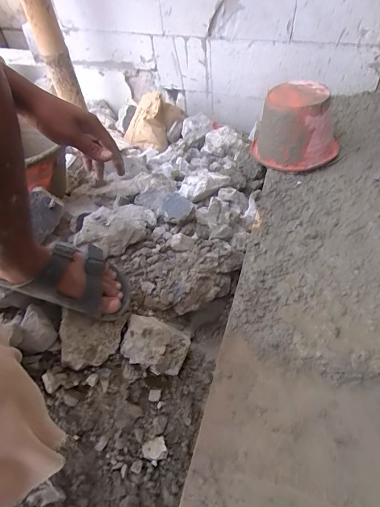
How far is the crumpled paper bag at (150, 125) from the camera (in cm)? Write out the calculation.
Edge pixels: (162, 94), (132, 146)
True span ≈ 22.1 cm
Apparent span = √((162 - 132)² + (146 - 94)²) = 60 px
Focal length ≈ 340 px
Distance = focal length · true span / apparent span = 340 · 22.1 / 60 = 125.2 cm
